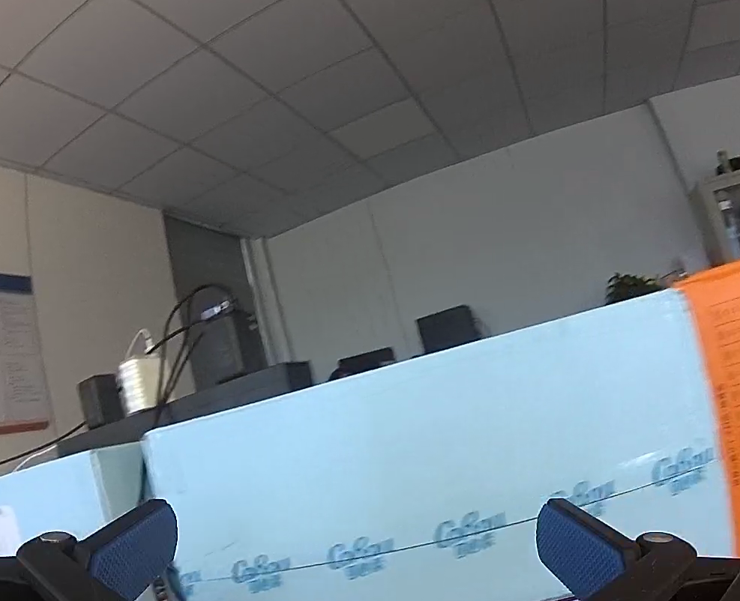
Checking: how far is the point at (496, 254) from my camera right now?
394.6cm
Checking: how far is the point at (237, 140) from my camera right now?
306.1cm
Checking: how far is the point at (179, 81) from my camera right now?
235.6cm
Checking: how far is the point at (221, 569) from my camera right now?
42.0cm
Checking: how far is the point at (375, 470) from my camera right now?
41.0cm
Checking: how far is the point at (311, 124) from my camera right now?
312.2cm
